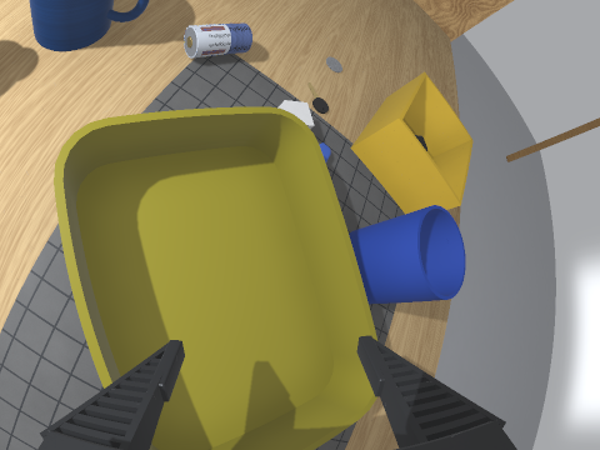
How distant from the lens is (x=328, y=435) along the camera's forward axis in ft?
0.588

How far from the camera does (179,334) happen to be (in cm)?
19.7

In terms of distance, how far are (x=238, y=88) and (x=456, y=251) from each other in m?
0.259

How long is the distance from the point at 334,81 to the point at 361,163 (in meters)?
0.114

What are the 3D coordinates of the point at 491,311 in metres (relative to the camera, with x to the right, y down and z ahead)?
(1.366, 0.603, 1.815)

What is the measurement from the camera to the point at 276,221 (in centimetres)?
26.1

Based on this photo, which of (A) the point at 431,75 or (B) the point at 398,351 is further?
(A) the point at 431,75

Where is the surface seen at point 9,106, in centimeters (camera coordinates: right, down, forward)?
(-23.3, -9.8, 15.3)

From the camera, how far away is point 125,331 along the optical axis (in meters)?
0.176

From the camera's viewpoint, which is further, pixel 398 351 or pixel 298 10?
pixel 298 10

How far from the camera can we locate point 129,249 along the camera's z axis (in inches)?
7.50

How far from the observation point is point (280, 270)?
0.828ft

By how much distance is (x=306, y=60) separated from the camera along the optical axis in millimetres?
341

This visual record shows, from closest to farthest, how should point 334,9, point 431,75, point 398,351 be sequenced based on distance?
point 398,351
point 334,9
point 431,75

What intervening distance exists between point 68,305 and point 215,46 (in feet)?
0.824

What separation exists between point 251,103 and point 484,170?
252.5 centimetres

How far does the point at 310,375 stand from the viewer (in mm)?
245
